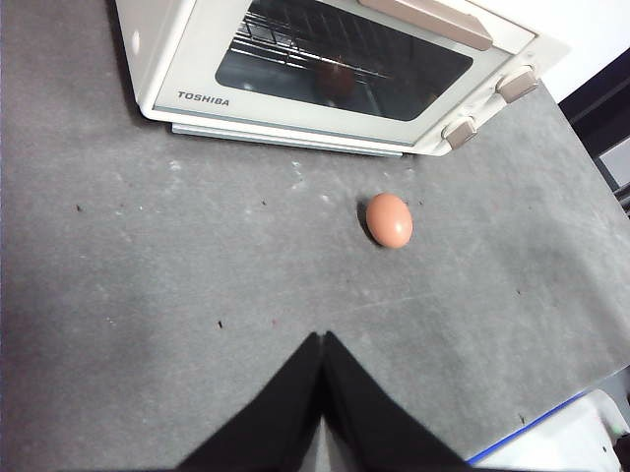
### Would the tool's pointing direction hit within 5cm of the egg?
No.

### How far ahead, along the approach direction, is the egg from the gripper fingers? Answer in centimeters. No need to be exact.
31

